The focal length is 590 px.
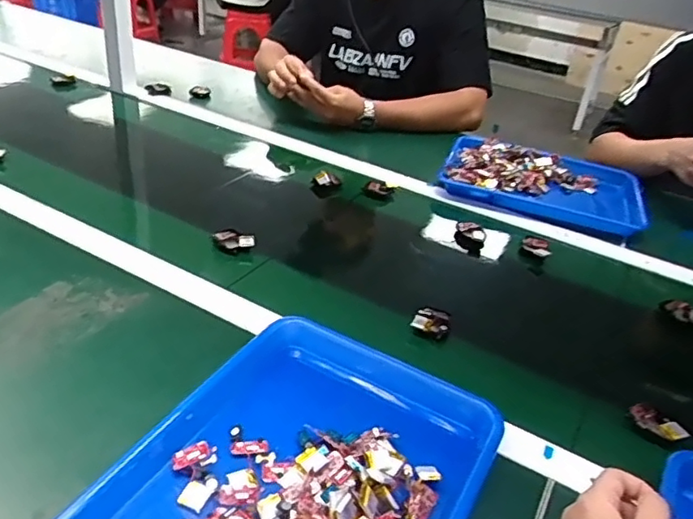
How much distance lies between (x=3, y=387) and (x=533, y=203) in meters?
0.669

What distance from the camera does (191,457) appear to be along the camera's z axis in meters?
0.470

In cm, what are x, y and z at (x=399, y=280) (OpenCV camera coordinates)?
(11.9, 4.6, 132.8)

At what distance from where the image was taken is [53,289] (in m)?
0.634

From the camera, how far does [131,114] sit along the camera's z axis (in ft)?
3.769

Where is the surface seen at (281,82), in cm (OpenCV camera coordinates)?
(-10.9, -30.0, 100.5)

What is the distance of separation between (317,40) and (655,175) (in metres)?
0.696

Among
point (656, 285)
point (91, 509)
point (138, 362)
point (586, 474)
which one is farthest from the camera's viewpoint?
point (656, 285)

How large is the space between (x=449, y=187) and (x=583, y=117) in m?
0.757

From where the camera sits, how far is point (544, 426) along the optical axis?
1.965 ft

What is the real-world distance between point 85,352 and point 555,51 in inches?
50.07

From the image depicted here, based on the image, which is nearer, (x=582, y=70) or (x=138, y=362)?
(x=138, y=362)

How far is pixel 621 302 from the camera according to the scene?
727 millimetres

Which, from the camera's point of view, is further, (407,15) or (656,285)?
(407,15)

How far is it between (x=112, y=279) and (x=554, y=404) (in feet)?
1.607

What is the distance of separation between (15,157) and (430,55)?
27.06 inches

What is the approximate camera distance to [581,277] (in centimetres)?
74.0

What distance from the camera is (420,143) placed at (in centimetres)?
97.6

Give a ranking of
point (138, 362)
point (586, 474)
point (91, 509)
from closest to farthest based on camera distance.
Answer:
point (91, 509) → point (586, 474) → point (138, 362)

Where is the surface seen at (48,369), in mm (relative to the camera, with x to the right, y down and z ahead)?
(-280, 103, 556)

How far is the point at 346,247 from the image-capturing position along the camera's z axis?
1.311m

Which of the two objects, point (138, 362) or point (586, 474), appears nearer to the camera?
point (586, 474)

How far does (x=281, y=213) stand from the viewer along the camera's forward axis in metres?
1.282
